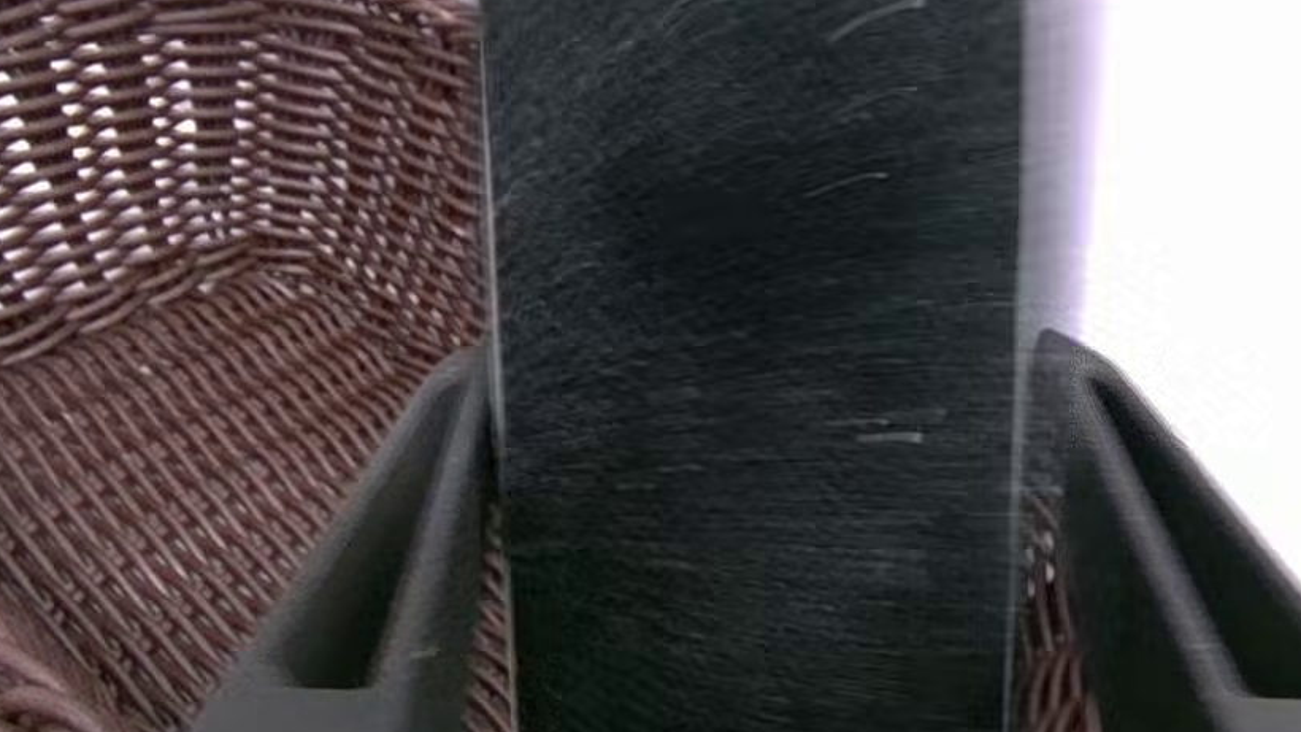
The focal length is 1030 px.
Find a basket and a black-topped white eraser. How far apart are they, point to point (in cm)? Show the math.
Basket: at (43, 316), depth ~ 27.1 cm
Black-topped white eraser: at (760, 362), depth ~ 9.0 cm
Gap across the image ~ 17.5 cm
Depth gap = 27.1 - 9.0 = 18.1 cm
Distance = sqrt(gap across the image**2 + depth gap**2) = sqrt(17.5**2 + 18.1**2) = 25.2 cm
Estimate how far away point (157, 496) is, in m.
0.248
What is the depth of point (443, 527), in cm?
9.3
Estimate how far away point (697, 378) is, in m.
0.091
